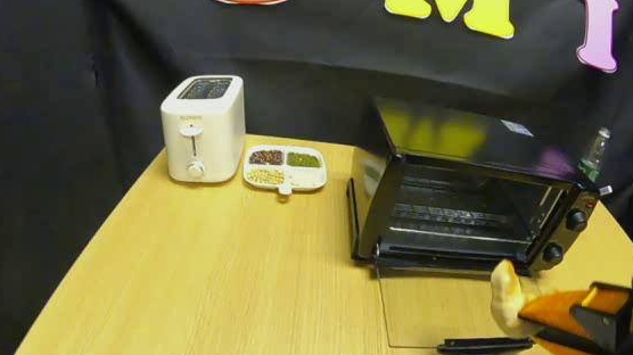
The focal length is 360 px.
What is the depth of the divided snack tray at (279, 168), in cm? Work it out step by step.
Physical size ≈ 14.5 cm
Opposite edges: (244, 167), (326, 171)
Apparent size = √((326 - 244)² + (171 - 167)²) = 82 px
Depth = focal length × physical size / apparent size = 360 × 14.5 / 82 = 63.7 cm
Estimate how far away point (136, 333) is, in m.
0.36
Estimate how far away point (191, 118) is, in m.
0.51
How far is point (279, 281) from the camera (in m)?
0.44
